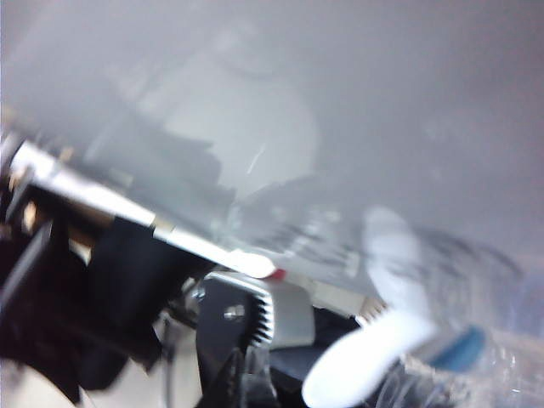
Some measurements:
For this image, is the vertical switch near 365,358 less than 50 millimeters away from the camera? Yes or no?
No
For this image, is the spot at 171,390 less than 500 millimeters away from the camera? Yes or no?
No
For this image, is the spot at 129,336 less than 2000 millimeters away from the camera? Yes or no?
Yes
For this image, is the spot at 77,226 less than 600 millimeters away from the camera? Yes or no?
No
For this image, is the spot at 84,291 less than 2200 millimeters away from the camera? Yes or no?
Yes
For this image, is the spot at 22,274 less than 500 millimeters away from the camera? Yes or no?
No
